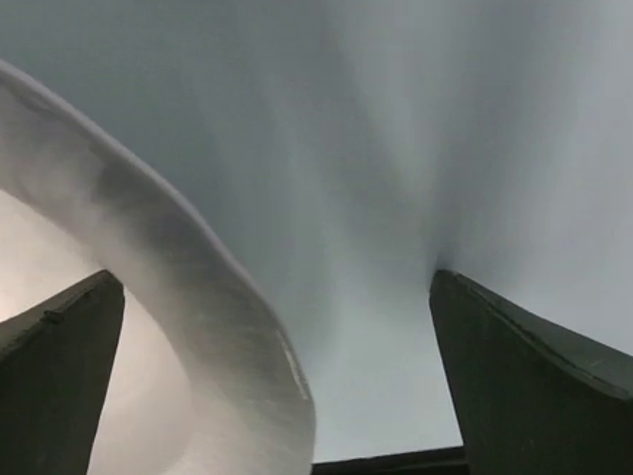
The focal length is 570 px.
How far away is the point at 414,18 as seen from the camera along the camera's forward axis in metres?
0.110

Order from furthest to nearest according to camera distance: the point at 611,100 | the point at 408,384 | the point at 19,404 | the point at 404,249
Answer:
1. the point at 408,384
2. the point at 404,249
3. the point at 611,100
4. the point at 19,404

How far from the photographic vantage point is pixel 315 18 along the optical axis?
0.112 meters

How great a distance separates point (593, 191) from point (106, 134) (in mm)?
114

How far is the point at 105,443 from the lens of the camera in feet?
0.611

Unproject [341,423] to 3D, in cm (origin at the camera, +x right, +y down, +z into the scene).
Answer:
(0.9, 6.4, 19.8)

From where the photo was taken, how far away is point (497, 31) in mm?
110

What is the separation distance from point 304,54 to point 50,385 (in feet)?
0.267

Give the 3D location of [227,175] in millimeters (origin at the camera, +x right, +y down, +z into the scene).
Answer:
(-22, -15, 138)

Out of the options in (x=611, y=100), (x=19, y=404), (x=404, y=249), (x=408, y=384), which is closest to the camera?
(x=19, y=404)

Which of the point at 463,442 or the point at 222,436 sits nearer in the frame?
the point at 463,442

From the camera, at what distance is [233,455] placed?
162 mm

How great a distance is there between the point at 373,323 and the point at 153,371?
0.068m

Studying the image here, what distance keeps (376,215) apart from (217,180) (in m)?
0.040

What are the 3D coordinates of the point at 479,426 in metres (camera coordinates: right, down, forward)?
(0.033, 0.039, 0.120)

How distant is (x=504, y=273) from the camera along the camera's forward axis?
148 mm

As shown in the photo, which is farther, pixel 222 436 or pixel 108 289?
pixel 222 436

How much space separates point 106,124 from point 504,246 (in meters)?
0.101

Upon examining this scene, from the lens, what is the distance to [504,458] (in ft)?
0.351

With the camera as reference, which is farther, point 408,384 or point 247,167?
point 408,384

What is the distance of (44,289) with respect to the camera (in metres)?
0.168

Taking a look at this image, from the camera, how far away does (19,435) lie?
9.0cm

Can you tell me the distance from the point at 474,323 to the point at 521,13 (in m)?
0.062
